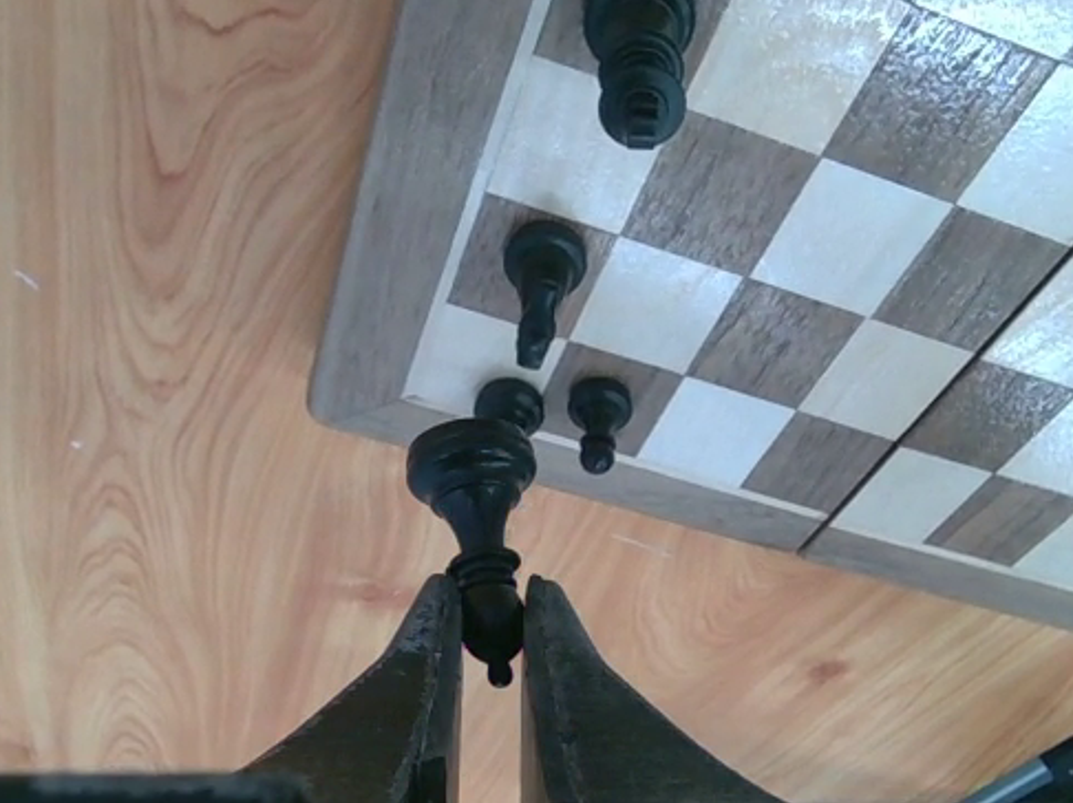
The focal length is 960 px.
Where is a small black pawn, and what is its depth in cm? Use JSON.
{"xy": [601, 395], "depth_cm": 23.1}
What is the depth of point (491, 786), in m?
0.102
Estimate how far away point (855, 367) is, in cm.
22.3
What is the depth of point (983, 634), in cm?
33.9
